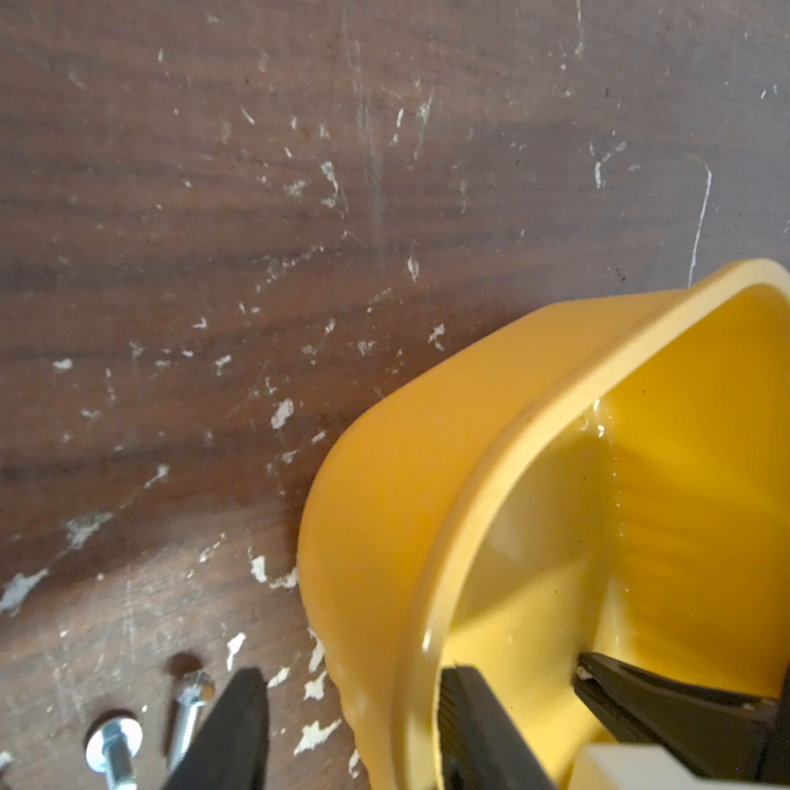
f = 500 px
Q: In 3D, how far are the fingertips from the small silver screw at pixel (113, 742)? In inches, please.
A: About 2.4 in from the small silver screw at pixel (113, 742).
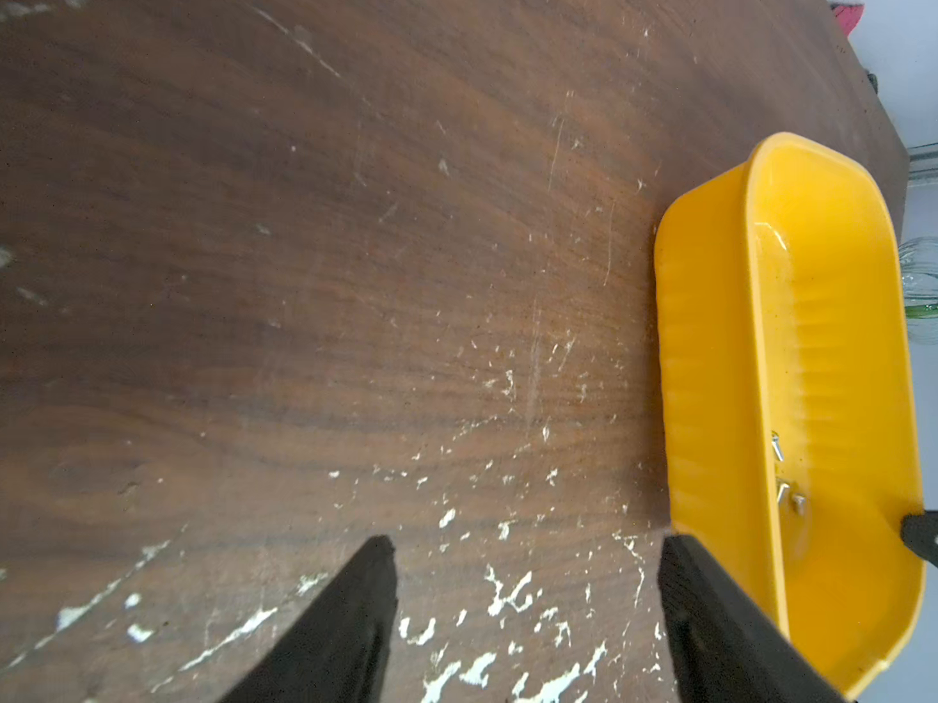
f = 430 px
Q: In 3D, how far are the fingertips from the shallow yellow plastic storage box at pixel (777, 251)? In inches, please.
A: About 12.0 in from the shallow yellow plastic storage box at pixel (777, 251).
